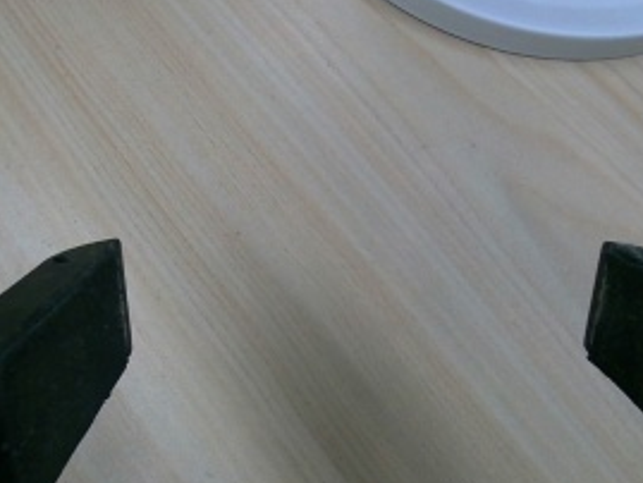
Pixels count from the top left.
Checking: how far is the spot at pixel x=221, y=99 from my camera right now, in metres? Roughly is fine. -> About 0.17 m
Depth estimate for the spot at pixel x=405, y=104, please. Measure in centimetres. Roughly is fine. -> About 17 cm
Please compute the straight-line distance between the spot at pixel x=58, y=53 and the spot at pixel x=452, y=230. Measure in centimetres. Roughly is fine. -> About 14 cm
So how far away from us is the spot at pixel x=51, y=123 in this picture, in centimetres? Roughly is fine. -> About 17 cm
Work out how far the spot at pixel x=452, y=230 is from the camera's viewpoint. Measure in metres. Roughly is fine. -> About 0.17 m
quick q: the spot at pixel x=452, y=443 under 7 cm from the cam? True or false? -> False
